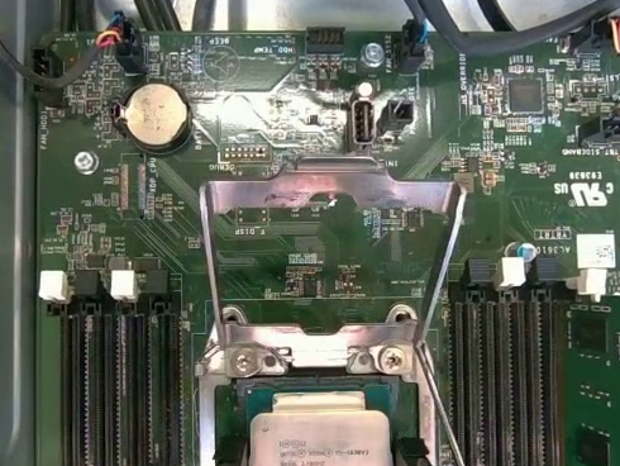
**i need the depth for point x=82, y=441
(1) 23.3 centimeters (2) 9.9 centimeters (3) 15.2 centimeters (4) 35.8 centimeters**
3

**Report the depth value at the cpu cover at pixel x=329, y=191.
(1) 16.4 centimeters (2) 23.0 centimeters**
1

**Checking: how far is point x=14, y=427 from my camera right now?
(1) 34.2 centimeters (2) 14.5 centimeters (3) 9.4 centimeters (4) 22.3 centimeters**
2

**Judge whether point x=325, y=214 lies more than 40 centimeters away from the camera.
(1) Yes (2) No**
2

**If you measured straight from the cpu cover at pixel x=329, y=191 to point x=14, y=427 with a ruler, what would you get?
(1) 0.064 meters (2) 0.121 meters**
2

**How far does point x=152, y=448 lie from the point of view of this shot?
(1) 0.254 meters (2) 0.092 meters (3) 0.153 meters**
3

